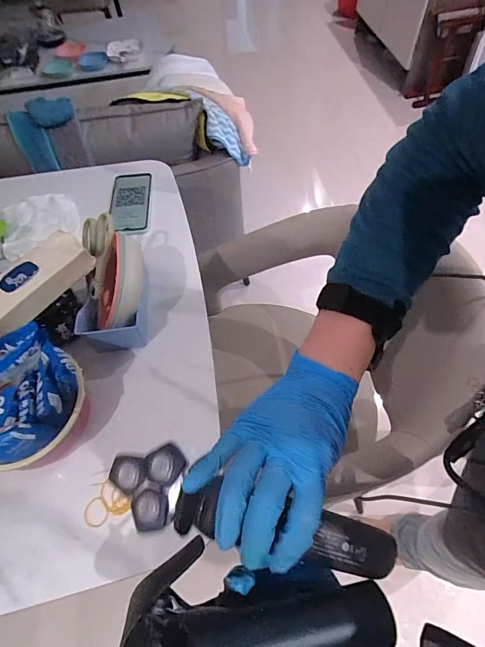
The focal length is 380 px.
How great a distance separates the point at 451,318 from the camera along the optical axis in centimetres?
54.3

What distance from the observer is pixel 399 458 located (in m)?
0.48

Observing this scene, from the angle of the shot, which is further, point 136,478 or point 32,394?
point 32,394

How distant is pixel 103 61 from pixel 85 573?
1.77 m

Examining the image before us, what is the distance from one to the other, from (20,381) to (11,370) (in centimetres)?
2.1

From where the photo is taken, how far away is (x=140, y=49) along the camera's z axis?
1.55 meters

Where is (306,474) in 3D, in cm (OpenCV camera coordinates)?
(4.2, 9.9, 25.4)

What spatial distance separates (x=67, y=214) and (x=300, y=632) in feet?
2.34

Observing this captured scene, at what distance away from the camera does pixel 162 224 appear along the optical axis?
692mm

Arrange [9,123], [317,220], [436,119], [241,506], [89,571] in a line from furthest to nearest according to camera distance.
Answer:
[9,123], [317,220], [89,571], [436,119], [241,506]

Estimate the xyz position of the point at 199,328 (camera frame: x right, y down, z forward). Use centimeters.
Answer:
(-6.5, 0.8, 57.7)

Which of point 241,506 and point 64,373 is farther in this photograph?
point 64,373

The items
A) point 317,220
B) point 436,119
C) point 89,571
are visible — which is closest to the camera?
point 436,119

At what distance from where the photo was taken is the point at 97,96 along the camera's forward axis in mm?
1548

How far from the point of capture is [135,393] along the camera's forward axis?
21.07 inches

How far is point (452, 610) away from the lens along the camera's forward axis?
2.986 feet

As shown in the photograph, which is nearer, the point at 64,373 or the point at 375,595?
the point at 375,595

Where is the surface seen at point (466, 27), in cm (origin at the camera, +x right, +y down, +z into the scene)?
(91.4, -120.6, 156.8)

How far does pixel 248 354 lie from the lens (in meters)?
0.88

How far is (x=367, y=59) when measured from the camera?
5.866 feet

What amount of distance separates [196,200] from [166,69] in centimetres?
43.2

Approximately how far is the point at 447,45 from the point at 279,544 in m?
2.08

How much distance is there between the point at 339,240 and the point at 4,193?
64.1 cm
